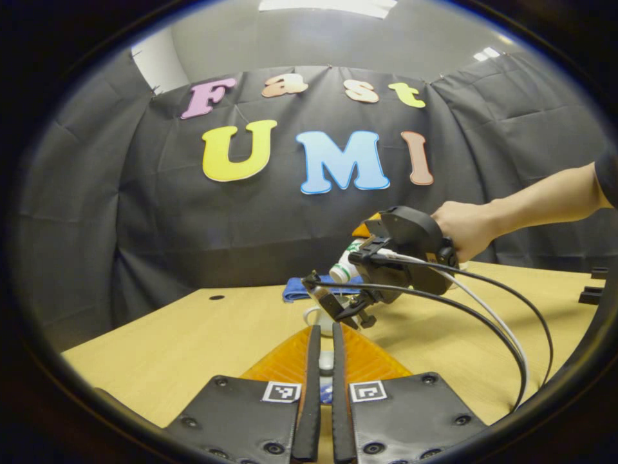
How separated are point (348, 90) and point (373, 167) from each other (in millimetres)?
546

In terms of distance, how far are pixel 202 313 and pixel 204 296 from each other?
0.196 metres

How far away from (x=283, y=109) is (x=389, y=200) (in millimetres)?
684

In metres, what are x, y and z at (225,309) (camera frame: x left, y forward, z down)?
(0.236, 0.506, 0.244)

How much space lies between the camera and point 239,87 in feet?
2.645

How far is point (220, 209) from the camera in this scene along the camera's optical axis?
0.747 meters

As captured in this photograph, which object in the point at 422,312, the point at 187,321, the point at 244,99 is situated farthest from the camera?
the point at 244,99

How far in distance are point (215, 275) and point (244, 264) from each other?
0.144m

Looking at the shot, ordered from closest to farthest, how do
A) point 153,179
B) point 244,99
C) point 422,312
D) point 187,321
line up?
point 422,312
point 187,321
point 153,179
point 244,99

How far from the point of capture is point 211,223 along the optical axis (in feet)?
2.440

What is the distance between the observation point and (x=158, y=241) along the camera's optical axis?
2.333 ft

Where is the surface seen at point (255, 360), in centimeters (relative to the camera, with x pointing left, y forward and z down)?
(8.7, 25.3, 22.4)

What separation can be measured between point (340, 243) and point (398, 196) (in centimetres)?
34.0

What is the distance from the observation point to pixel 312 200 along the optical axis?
2.537ft

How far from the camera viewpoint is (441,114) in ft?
2.661

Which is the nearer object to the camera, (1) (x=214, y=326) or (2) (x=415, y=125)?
(1) (x=214, y=326)

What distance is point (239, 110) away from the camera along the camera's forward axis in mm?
791

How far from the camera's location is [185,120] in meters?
0.753

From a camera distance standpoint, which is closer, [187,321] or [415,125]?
[187,321]

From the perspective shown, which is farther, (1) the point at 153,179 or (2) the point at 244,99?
(2) the point at 244,99

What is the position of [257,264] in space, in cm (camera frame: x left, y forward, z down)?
(19.9, 77.2, 14.2)

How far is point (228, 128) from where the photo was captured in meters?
0.769

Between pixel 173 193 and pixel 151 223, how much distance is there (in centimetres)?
18.1
